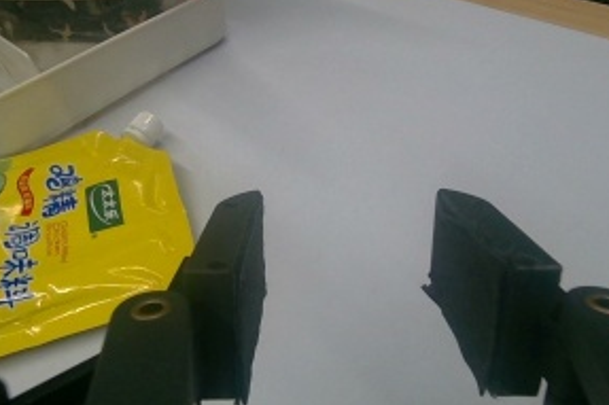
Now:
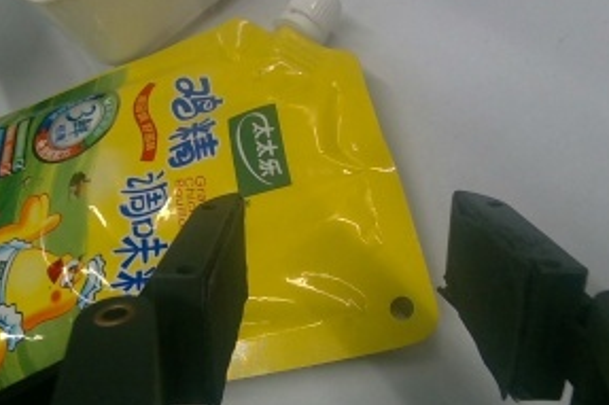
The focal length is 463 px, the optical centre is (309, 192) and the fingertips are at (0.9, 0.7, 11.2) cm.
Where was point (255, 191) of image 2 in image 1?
[100, 228]
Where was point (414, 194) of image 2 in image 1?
[198, 227]
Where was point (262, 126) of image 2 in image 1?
[107, 191]
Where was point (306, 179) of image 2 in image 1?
[133, 220]
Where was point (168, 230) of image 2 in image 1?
[38, 254]
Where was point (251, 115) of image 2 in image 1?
[101, 185]
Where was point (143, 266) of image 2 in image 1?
[19, 275]
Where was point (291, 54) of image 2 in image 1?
[130, 151]
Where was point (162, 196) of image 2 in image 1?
[35, 235]
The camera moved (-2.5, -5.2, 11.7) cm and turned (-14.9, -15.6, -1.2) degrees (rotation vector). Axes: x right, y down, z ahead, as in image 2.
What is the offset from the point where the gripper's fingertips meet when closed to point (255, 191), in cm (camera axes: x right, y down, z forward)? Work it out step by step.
In image 1: (100, 228)
Lens distortion: small
Without the rotation = (100, 228) rotated by (14.9, 15.6, 1.2) degrees = (237, 105)
Shift in y = 105 − 191 = -86 px
Pixels from centre = 105 − 192 = -87 px
Depth = (focal length × move down − pixels from centre × move ahead) / shift = (463 × (-5.2) − (-87) × 11.7) / (-86) = (-2407.6 − (-1017.9)) / (-86) = -1389.7 / (-86) = 16.2 cm
Right of the camera = (x − centre x) × depth / focal length = (255 − 309) × 16.2 / 463 = -1.9 cm
Down from the camera = (y − centre y) × depth / focal length = (191 − 192) × 16.2 / 463 = 0.0 cm
From the fingertips = (right, down, depth) − fingertips = (-1.9, 0.0, 16.2) − (0.9, 0.7, 11.2) = (-2.8, -0.7, 5.0) cm
Would the fingertips close on that exact spot? no
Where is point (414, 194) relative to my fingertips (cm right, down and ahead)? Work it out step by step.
In image 1: (198, 227)
Lens distortion: small
Without the rotation = (198, 227) rotated by (14.9, 15.6, 1.2) degrees = (327, 104)
Shift in y = 104 − 194 = -90 px
Pixels from centre = 104 − 192 = -88 px
Depth = (focal length × move down − pixels from centre × move ahead) / shift = (463 × (-5.2) − (-88) × 11.7) / (-90) = (-2407.6 − (-1029.6)) / (-90) = -1378 / (-90) = 15.3 cm
Right of the camera = (x − centre x) × depth / focal length = (414 − 309) × 15.3 / 463 = 3.5 cm
Down from the camera = (y − centre y) × depth / focal length = (194 − 192) × 15.3 / 463 = 0.1 cm
From the fingertips = (right, down, depth) − fingertips = (3.5, 0.1, 15.3) − (0.9, 0.7, 11.2) = (2.6, -0.6, 4.1) cm
Would the fingertips close on that exact spot? no
